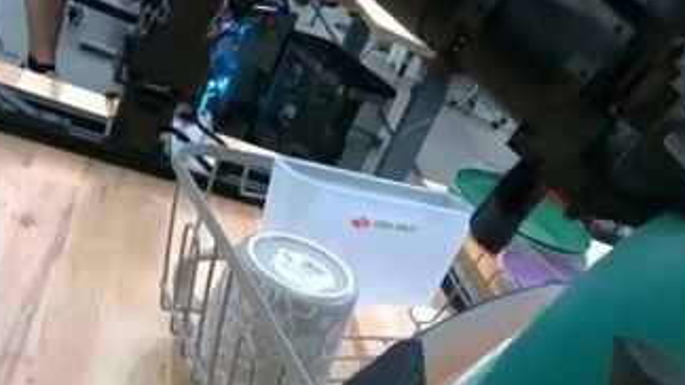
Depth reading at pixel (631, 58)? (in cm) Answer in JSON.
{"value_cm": 22.3}

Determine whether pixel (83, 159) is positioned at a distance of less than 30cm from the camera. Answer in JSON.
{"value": false}

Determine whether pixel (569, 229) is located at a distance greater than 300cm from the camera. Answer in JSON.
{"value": false}

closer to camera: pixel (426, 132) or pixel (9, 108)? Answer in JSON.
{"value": "pixel (9, 108)"}

